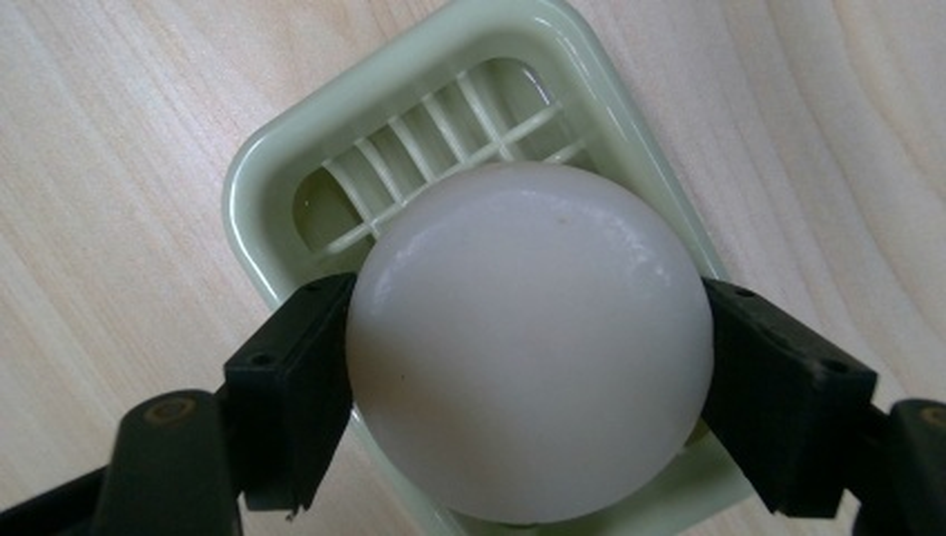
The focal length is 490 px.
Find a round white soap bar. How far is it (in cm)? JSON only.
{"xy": [529, 324], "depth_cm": 7.0}
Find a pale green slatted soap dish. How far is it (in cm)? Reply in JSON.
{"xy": [491, 88], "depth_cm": 10.6}
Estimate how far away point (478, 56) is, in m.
0.093
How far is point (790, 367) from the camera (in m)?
0.068
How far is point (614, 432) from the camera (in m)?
0.073
